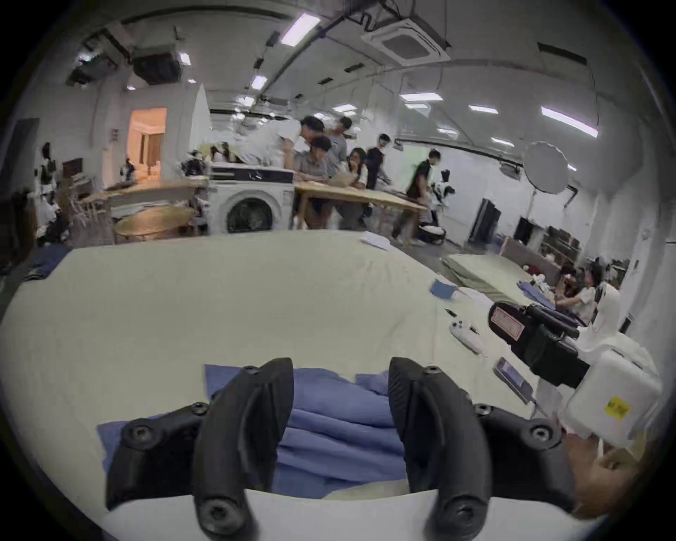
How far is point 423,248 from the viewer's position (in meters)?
3.319

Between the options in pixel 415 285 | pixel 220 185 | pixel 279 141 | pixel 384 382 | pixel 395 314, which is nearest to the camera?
pixel 384 382

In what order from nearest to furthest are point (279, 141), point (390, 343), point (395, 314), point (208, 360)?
point (208, 360)
point (390, 343)
point (395, 314)
point (279, 141)

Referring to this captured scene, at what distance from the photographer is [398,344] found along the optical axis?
435 mm

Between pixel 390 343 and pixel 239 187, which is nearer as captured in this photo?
pixel 390 343

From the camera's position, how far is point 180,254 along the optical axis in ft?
1.853

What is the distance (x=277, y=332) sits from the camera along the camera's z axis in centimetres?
39.5

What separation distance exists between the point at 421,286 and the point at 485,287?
1.014 metres

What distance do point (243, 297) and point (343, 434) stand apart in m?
0.376

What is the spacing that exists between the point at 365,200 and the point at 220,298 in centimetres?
151.3

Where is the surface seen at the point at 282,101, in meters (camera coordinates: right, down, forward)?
(-2.258, -6.850, 6.031)

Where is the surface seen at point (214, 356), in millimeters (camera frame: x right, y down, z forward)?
(-224, 155, 300)

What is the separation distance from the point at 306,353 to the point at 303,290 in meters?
0.215

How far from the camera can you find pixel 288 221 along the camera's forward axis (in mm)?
1420

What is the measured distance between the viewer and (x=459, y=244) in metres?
4.158

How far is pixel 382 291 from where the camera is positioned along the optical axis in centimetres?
63.8

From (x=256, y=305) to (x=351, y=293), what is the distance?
27.1cm

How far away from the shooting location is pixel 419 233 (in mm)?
3736

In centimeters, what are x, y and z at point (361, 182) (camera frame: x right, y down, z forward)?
(28.3, -108.6, 230.2)

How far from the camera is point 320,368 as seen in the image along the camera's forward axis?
33.7cm

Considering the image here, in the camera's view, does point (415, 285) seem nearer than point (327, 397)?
No

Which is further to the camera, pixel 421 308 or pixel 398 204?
pixel 398 204

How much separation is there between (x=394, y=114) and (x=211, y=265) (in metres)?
7.580
